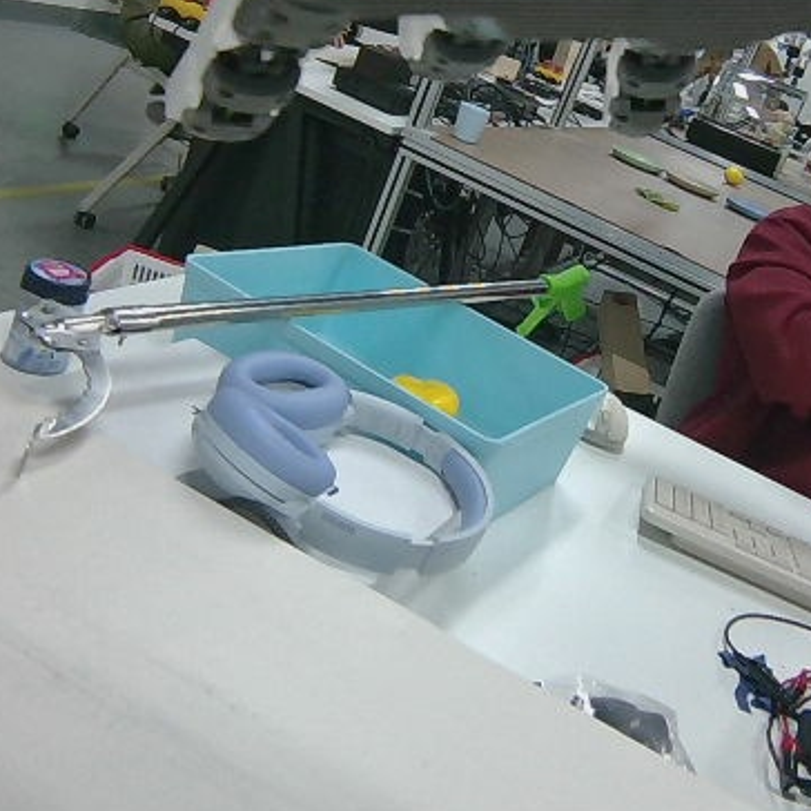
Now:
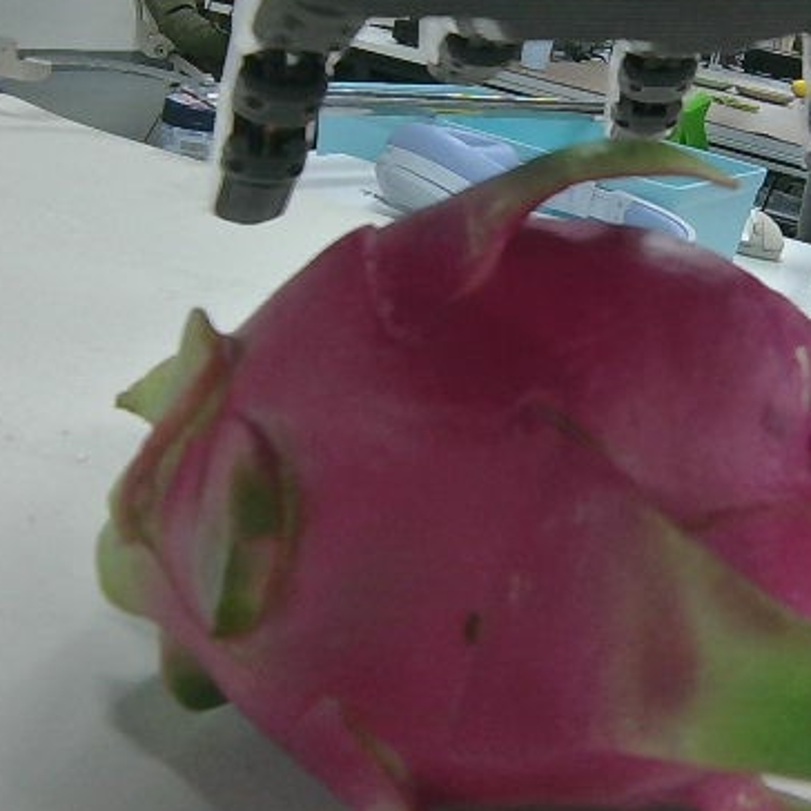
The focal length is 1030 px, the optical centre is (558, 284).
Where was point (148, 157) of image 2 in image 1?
out of view
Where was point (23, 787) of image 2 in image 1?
out of view
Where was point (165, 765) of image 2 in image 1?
out of view
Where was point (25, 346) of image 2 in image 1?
out of view
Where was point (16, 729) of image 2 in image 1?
out of view
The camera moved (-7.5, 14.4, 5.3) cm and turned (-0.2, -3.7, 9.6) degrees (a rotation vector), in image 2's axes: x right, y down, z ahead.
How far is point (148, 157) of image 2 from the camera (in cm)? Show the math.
In image 1: out of view, so can't triangulate
Estimated depth ≈ 56.6 cm
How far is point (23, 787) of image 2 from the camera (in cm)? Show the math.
In image 1: out of view, so can't triangulate
Estimated depth ≈ 16.3 cm
